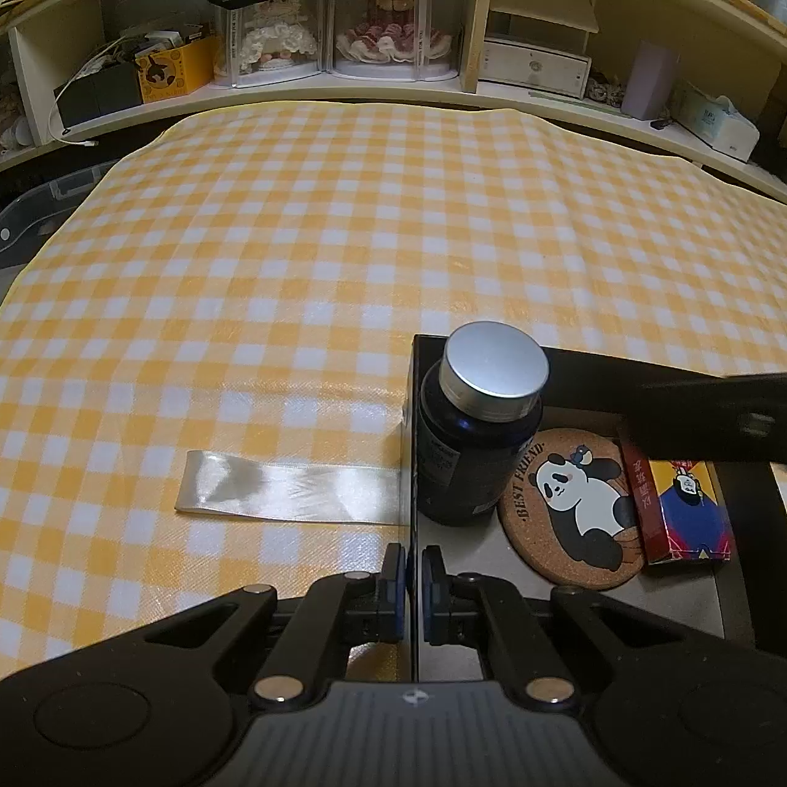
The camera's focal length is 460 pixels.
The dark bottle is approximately 4.7 centimetres in width.
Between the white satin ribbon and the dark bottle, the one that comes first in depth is the dark bottle.
